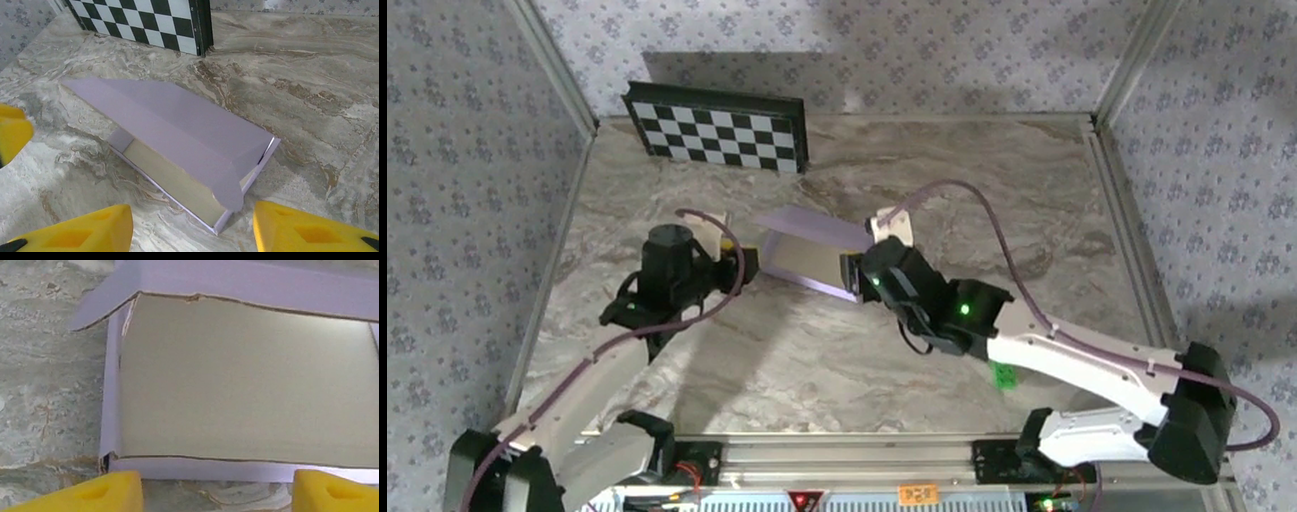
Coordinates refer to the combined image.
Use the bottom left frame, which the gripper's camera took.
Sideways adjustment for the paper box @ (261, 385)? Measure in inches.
right by 1.2 inches

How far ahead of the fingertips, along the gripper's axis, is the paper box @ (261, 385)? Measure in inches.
roughly 7.1 inches

